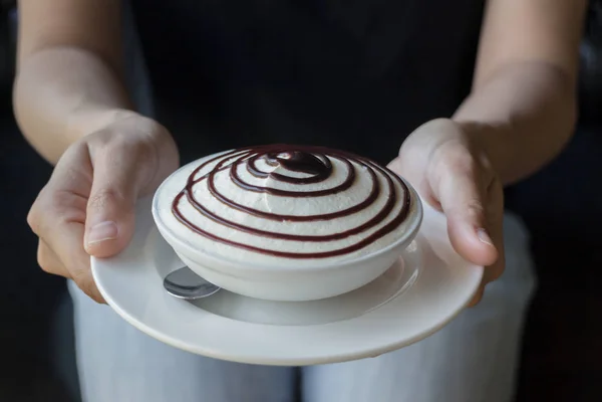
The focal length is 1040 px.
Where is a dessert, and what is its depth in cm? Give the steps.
Position in the image: (287, 219)
Edges: (153, 213), (419, 223)
Apparent size = sqrt((419 - 153)^2 + (223 - 213)^2) = 266 px
Real size: about 13.7 cm
Distance = focal length * real size / apparent size = 1040 * 13.7 / 266 = 53.6 cm
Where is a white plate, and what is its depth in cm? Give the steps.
Position in the image: (291, 323)
Edges: (107, 302), (472, 295)
Apparent size = sqrt((472 - 107)^2 + (302 - 295)^2) = 365 px
Real size: about 18.6 cm
Distance = focal length * real size / apparent size = 1040 * 18.6 / 365 = 53.0 cm
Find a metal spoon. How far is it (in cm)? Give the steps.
Position in the image: (188, 284)
Edges: (164, 279), (219, 289)
Apparent size = sqrt((219 - 164)^2 + (289 - 279)^2) = 56 px
Real size: about 3.0 cm
Distance = focal length * real size / apparent size = 1040 * 3.0 / 56 = 55.7 cm
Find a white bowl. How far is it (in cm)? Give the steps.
Position in the image: (289, 269)
Edges: (183, 261), (391, 263)
Apparent size = sqrt((391 - 183)^2 + (263 - 261)^2) = 208 px
Real size: about 10.4 cm
Distance = focal length * real size / apparent size = 1040 * 10.4 / 208 = 52.0 cm
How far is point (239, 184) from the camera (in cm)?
54.4
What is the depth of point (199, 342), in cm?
49.6
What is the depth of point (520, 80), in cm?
78.8
